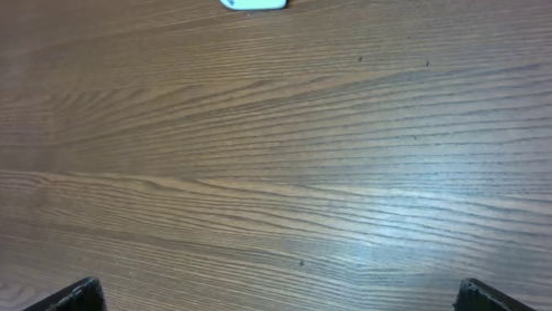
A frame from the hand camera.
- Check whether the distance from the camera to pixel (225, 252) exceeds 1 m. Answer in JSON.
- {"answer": false}
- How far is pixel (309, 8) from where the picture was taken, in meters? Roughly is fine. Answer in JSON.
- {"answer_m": 0.42}
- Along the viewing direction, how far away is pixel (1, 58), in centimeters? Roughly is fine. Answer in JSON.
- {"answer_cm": 64}
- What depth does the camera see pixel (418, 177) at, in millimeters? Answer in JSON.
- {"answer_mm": 335}
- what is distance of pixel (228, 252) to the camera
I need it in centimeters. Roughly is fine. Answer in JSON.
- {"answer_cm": 39}
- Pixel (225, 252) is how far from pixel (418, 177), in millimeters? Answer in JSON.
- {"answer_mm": 214}
